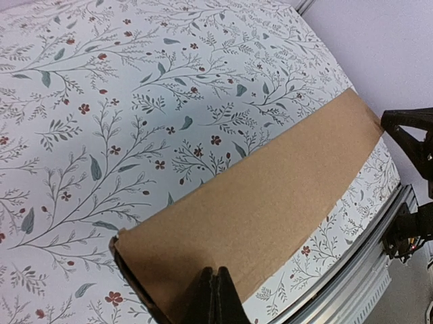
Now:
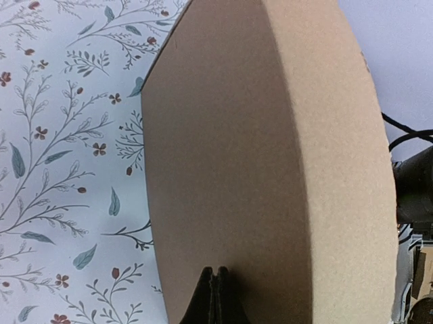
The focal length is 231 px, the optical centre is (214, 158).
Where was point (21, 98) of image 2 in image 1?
[99, 124]
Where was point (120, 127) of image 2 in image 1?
[175, 151]
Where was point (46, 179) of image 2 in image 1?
[118, 183]
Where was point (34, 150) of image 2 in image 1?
[109, 162]
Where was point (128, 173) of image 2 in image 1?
[181, 183]
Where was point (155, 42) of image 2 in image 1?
[196, 91]
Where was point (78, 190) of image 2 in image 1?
[143, 192]
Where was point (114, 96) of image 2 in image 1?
[169, 128]
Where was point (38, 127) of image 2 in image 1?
[113, 146]
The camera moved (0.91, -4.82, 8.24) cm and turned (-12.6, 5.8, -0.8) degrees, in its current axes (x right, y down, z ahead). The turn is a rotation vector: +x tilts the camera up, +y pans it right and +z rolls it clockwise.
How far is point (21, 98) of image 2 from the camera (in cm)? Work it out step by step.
Same point in image 1: (99, 124)
Lens distortion: too large to triangulate
Estimated depth ~ 16.9 cm
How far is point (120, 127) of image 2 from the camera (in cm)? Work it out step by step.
Same point in image 1: (175, 151)
Lens distortion: too large to triangulate
Estimated depth ~ 21.4 cm
